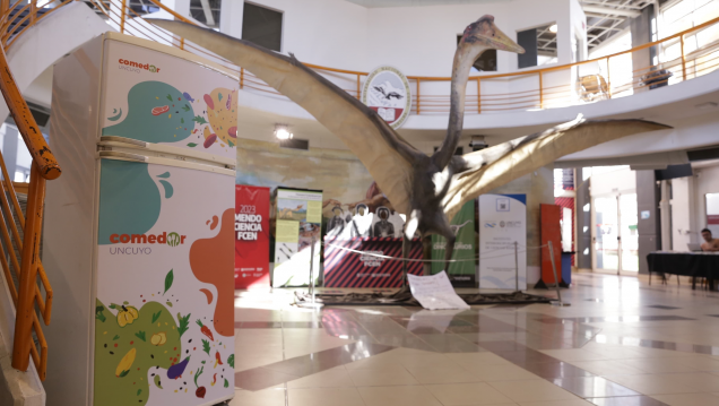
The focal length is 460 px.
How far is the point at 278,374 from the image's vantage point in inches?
118

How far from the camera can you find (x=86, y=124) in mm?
1956

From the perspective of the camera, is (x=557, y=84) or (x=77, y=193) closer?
(x=77, y=193)

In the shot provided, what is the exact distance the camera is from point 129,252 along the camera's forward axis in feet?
6.38

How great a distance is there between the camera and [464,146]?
35.4 ft

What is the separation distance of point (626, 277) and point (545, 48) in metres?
7.05

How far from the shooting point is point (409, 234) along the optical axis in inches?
248

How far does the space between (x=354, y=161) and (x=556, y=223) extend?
484cm

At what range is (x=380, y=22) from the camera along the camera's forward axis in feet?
35.9

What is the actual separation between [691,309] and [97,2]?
9.13 meters

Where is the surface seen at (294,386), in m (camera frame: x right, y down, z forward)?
(-0.39, 1.10, 2.76)

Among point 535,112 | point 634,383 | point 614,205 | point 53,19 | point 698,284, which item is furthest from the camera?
point 614,205

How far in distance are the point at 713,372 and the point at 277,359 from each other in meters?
3.08

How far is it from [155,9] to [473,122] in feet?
24.6

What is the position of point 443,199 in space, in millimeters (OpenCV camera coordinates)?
(1168, -47, 6355)

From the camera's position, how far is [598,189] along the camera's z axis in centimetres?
1655

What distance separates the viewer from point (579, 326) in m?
5.03

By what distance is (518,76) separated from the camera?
34.1 ft

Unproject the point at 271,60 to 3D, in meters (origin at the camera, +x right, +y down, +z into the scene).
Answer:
(-0.95, -1.54, 4.96)

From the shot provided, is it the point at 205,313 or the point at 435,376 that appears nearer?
the point at 205,313

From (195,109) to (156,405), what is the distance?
4.38 ft

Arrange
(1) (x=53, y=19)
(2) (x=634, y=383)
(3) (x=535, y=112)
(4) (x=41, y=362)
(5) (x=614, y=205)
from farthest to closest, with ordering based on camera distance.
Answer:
(5) (x=614, y=205)
(3) (x=535, y=112)
(1) (x=53, y=19)
(2) (x=634, y=383)
(4) (x=41, y=362)

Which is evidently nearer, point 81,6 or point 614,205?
point 81,6
